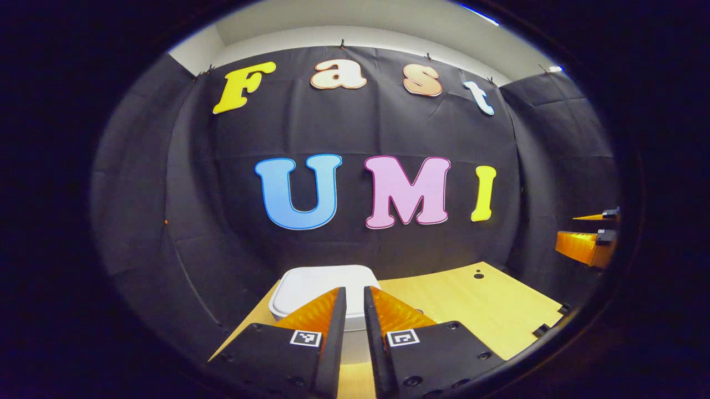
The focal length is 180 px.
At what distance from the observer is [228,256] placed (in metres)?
0.628

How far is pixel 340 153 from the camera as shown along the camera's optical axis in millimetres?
618

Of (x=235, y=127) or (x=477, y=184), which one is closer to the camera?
(x=235, y=127)

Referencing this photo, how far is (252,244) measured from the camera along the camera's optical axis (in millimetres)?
663

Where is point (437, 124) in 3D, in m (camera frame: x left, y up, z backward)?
(-0.358, 0.390, -0.631)

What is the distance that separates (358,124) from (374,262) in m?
0.645

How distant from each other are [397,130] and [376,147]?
0.121 meters

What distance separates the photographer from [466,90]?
24.00 inches

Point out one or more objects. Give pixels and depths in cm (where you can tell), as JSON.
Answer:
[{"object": "pale wooden table", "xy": [477, 304], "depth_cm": 47.1}, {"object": "white garbage bin", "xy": [310, 282]}]

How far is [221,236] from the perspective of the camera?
61.4 cm

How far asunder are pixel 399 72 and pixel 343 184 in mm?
659

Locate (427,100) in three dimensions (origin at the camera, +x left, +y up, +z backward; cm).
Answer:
(-32.7, 53.1, -61.2)

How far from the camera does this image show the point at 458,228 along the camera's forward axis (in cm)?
72.1

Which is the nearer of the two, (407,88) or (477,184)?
(407,88)

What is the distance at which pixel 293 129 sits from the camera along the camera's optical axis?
58.7cm

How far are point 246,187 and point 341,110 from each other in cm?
50.2

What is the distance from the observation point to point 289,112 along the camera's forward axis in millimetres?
575
